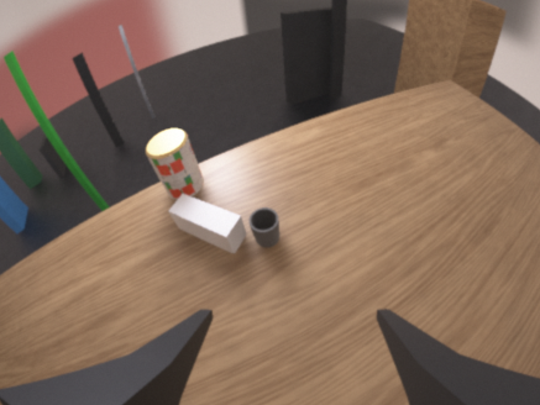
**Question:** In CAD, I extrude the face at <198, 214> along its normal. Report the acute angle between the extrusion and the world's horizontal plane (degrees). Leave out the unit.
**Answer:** 90

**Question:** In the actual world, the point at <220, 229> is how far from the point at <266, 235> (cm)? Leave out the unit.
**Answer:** 6.3

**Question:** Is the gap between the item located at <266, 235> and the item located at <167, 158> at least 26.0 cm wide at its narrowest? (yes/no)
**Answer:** no

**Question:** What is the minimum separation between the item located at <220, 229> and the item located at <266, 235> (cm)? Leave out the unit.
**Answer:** 1.2

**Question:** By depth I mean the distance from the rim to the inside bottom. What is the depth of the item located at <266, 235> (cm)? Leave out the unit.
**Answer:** 4.0

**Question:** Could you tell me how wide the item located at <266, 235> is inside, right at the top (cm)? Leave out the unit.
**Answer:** 3.5

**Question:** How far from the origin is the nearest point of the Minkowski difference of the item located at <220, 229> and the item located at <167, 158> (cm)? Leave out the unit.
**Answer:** 2.9

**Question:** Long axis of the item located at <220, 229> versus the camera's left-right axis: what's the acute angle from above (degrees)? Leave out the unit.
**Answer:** 27

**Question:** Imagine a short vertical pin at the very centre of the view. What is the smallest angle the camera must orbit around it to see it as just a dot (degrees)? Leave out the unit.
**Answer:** 39

